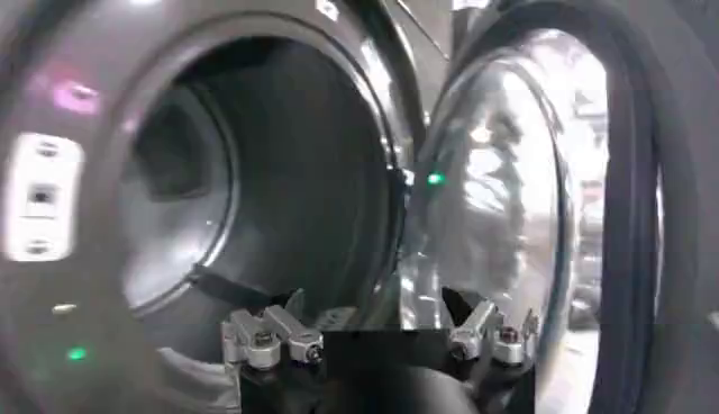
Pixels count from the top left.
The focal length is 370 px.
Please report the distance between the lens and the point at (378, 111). about 57.0 cm
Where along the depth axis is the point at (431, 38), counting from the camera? about 62.6 cm
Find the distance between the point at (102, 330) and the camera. about 27.9 cm
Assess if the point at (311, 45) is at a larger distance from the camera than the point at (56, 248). yes
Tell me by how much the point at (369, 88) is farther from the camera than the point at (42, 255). about 29.8 cm
